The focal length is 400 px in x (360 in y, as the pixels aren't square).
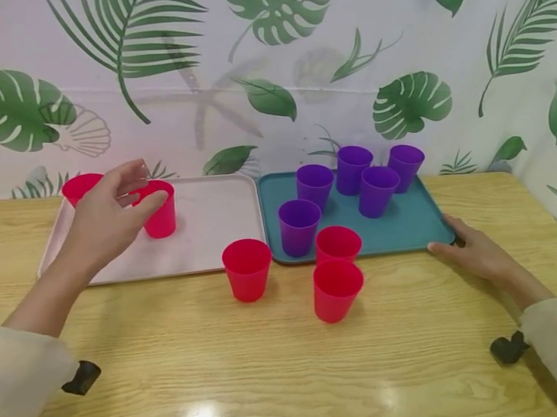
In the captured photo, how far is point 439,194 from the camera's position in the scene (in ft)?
2.340

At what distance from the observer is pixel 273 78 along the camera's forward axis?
0.576m

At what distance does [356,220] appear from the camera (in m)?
0.670

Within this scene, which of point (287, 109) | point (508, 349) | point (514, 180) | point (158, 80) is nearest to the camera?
point (508, 349)

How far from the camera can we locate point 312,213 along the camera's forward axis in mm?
557

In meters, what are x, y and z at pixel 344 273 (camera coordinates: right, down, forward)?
(0.080, 0.087, 0.478)

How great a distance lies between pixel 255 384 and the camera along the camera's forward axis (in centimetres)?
46.9

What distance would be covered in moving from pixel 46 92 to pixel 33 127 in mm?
68

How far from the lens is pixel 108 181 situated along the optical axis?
438mm

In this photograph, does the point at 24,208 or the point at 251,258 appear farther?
the point at 24,208

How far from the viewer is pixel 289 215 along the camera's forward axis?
56.2 centimetres

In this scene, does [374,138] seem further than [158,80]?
Yes

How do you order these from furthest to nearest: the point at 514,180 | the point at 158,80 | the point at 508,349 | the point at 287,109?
the point at 514,180 → the point at 287,109 → the point at 158,80 → the point at 508,349

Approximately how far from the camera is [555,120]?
639 mm

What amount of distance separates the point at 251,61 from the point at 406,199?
1.226 feet

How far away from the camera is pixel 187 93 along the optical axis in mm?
586

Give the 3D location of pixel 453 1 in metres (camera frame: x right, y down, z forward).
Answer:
(0.242, -0.318, 0.511)

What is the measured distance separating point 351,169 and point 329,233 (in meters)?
0.184

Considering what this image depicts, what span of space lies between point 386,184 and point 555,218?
32.8 centimetres

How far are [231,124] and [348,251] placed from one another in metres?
0.295

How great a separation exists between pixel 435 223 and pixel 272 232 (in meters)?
0.282

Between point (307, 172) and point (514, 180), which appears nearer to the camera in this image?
point (307, 172)

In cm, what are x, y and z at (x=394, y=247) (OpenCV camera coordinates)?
(18.9, 7.1, 63.5)
